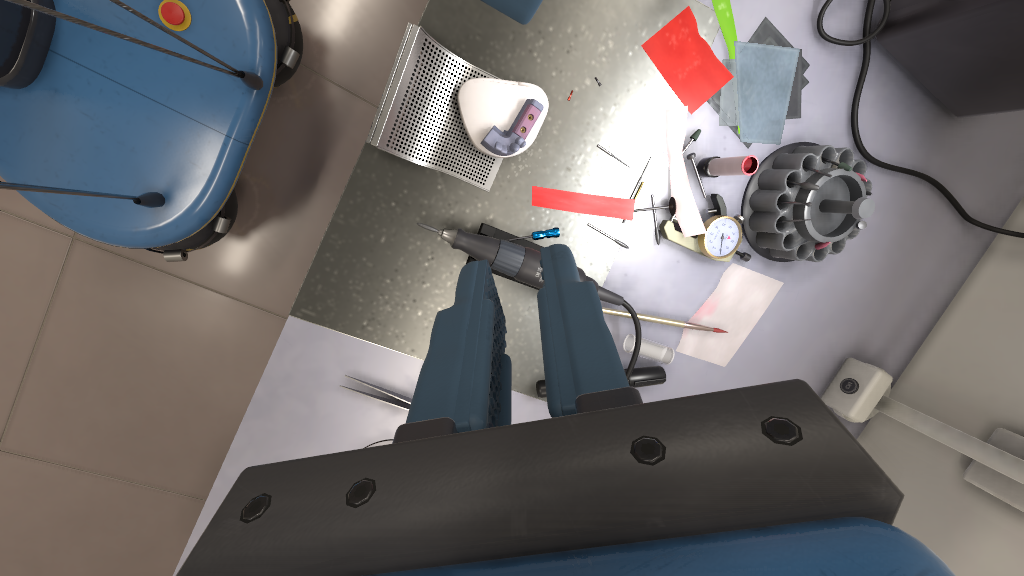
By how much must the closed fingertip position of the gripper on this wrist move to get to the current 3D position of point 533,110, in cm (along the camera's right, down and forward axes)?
(1.3, -13.4, 15.9)

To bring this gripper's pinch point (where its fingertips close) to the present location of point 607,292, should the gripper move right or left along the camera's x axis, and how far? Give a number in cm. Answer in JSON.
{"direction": "right", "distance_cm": 8.0}

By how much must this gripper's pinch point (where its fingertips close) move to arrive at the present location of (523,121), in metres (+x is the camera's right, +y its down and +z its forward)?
(0.005, -0.126, 0.159)

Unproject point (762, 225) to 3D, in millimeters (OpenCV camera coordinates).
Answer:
(231, -58, 379)

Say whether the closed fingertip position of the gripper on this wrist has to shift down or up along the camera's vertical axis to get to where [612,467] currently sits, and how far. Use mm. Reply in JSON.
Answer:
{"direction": "down", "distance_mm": 26}

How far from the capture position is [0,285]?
0.961m

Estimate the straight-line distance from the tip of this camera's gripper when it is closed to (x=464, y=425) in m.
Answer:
0.077

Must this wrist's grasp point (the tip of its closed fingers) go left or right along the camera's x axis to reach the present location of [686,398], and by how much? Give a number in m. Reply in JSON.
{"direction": "right", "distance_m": 0.023}

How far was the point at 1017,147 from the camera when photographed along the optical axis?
0.443 meters

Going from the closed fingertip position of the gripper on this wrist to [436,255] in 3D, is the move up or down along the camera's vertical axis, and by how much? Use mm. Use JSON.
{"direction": "up", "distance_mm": 27}

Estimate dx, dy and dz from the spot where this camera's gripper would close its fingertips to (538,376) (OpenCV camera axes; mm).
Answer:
(22, 86, 242)

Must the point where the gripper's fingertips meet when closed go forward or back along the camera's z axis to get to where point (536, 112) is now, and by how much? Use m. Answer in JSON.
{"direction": "forward", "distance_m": 0.159}

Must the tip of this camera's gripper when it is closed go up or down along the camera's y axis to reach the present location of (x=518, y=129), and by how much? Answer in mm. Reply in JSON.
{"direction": "up", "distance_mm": 120}

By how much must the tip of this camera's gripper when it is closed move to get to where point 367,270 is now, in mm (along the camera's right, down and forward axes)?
(-123, -14, 186)

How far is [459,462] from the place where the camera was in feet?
0.207

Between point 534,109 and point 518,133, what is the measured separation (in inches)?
0.84

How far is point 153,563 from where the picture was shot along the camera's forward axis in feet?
3.943

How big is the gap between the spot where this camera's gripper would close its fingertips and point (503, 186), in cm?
20.9
